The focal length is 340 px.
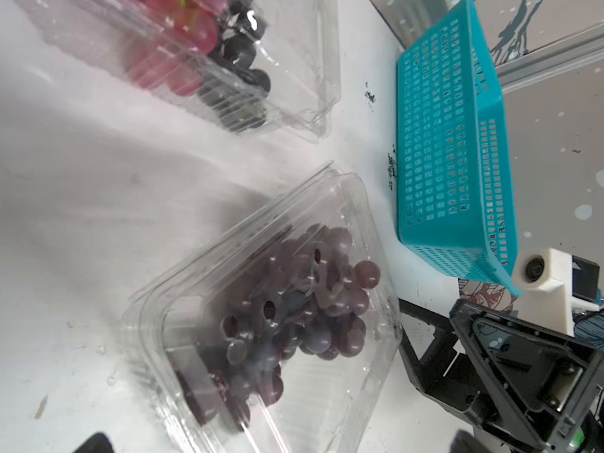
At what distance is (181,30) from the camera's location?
0.16 metres

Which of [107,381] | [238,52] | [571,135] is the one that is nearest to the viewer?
[107,381]

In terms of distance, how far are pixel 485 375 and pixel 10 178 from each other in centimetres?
25.4

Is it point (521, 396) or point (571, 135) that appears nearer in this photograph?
point (521, 396)

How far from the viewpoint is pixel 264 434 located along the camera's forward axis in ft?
0.73

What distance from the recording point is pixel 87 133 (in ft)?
0.53

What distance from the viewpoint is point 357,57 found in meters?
0.44

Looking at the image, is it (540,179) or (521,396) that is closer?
(521,396)

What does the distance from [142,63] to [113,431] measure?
0.17 m

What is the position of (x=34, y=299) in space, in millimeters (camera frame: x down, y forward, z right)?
(28, 134, -111)

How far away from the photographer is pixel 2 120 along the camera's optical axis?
135mm

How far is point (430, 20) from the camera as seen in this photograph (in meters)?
0.61

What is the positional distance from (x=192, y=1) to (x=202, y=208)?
9.9cm

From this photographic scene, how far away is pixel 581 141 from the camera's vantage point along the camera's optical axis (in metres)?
0.64

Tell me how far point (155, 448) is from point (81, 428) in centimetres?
4.0

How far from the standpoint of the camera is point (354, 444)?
0.30 meters

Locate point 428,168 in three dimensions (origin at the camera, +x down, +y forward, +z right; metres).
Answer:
(-0.066, 0.445, 0.153)
